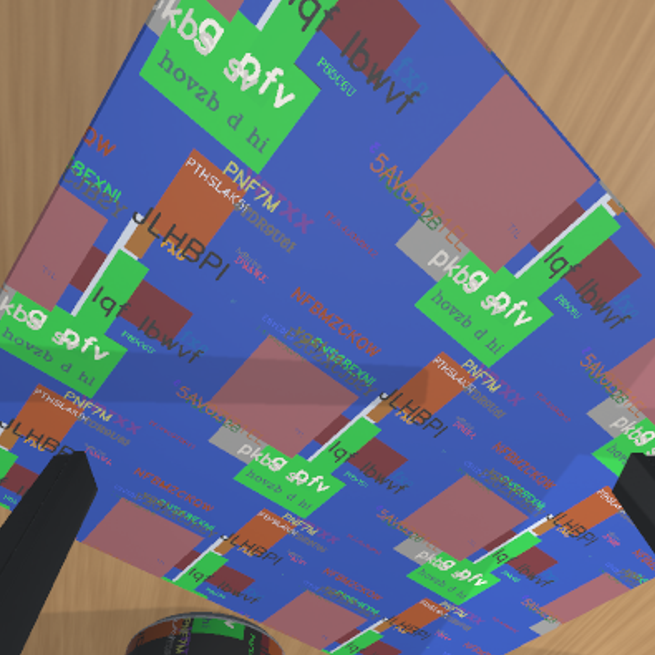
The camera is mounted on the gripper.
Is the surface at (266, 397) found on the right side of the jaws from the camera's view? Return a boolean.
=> False
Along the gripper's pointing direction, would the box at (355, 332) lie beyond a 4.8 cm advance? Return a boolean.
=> False
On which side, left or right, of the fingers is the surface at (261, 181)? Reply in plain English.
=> Hmm, left.
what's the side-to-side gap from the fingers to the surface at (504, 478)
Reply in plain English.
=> For the surface at (504, 478): 4.5 cm to the right.
